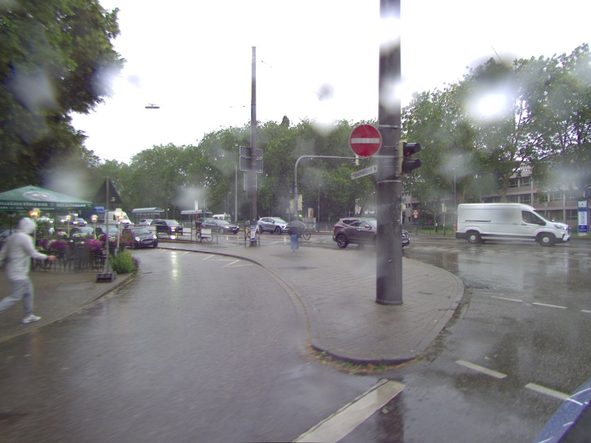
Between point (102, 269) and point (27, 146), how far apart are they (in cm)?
444

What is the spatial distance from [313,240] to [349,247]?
193 inches

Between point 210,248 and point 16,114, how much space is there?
42.6 feet

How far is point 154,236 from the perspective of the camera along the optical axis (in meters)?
25.3

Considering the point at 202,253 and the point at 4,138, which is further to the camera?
the point at 202,253

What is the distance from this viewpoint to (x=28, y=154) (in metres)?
10.2

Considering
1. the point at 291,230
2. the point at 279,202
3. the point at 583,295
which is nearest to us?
the point at 583,295

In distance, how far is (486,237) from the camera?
74.7 feet

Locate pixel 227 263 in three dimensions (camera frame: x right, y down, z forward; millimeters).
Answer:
(-2739, 1601, 14623)

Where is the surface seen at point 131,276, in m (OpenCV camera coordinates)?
(-5.53, 1.78, 12.22)

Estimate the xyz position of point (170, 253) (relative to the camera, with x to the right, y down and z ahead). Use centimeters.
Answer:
(-695, 172, 2021)

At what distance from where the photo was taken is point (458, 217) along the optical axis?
77.9 feet

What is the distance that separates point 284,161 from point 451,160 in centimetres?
2794

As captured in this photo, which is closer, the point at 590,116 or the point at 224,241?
the point at 224,241

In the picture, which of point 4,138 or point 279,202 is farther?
point 279,202

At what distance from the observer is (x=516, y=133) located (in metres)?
42.8

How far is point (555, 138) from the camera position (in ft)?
141

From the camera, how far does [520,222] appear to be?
2158 centimetres

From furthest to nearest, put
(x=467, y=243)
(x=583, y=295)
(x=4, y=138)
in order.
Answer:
(x=467, y=243) → (x=4, y=138) → (x=583, y=295)

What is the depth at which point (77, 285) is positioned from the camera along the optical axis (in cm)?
952

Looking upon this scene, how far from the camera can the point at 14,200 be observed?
14330mm

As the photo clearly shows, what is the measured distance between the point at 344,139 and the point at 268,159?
64.4m

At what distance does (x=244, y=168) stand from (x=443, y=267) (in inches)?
558
